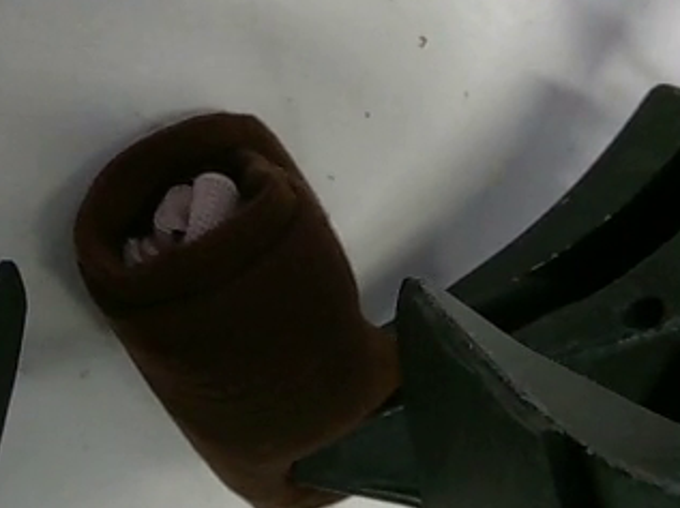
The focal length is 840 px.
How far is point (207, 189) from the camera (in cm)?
16.5
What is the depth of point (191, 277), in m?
0.156
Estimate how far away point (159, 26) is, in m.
0.161
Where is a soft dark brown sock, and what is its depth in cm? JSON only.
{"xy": [241, 326], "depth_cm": 16.2}
